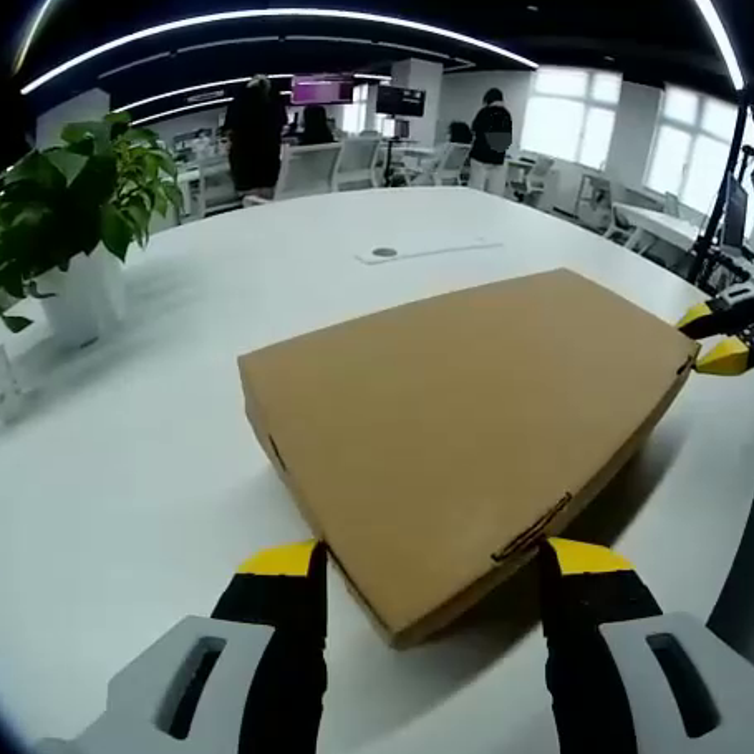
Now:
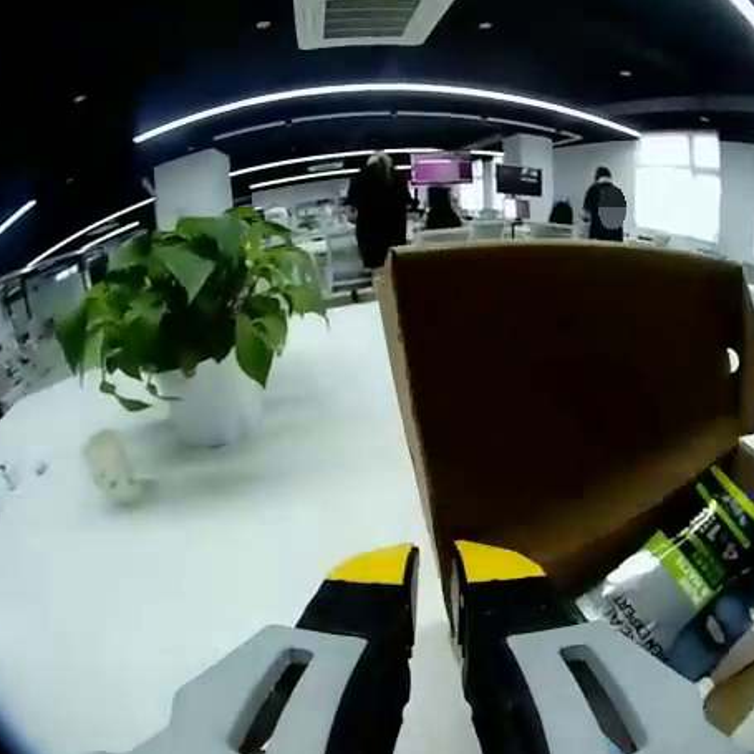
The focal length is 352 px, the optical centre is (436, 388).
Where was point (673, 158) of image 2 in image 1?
[570, 90]
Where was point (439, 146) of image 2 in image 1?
[325, 71]
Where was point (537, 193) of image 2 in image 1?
[419, 113]
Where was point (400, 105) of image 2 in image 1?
[289, 30]
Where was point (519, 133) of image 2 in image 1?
[410, 58]
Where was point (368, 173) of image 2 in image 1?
[246, 93]
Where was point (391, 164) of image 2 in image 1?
[271, 87]
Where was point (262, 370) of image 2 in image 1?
[122, 244]
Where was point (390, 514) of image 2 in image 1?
[228, 359]
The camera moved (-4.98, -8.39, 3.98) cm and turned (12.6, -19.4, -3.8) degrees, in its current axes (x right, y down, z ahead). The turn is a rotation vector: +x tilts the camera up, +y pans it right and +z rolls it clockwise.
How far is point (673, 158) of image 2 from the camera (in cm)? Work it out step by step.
Match in image 1: (570, 90)
Lens distortion: too large to triangulate
Depth ≈ 353.5 cm
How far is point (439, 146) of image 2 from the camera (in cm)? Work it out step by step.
Match in image 1: (325, 71)
Lens distortion: too large to triangulate
Depth ≈ 548.8 cm
